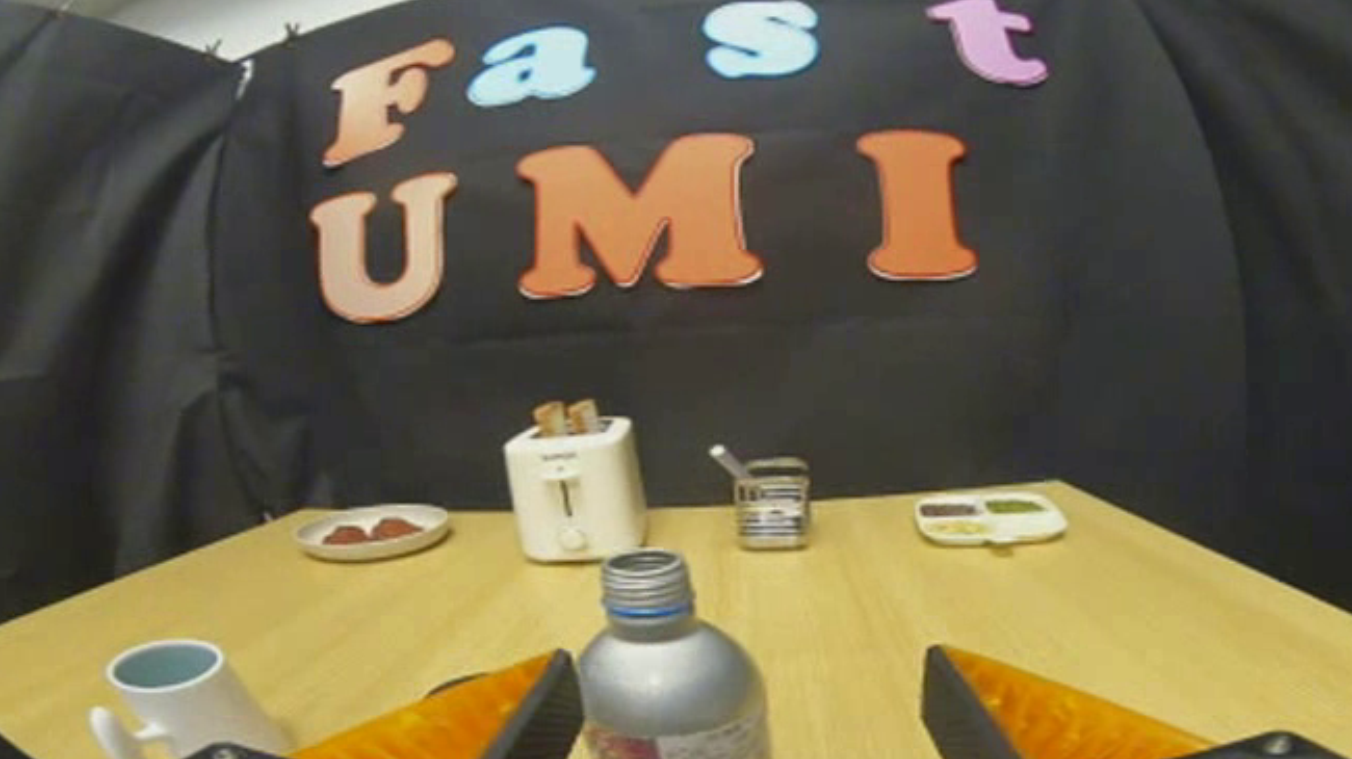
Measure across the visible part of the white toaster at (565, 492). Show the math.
Real span ≈ 15.6 cm
Opposite edges: (512, 502), (641, 480)
Apparent span = sqrt((641 - 512)^2 + (502 - 480)^2) = 131 px
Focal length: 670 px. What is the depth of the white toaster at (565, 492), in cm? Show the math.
Depth = focal length * real span / apparent span = 670 * 15.6 / 131 = 79.8 cm
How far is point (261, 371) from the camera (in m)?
1.018
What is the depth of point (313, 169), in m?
1.018
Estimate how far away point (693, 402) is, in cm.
100.7
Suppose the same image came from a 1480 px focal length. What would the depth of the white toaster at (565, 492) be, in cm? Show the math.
Depth = focal length * real span / apparent span = 1480 * 15.6 / 131 = 176.2 cm
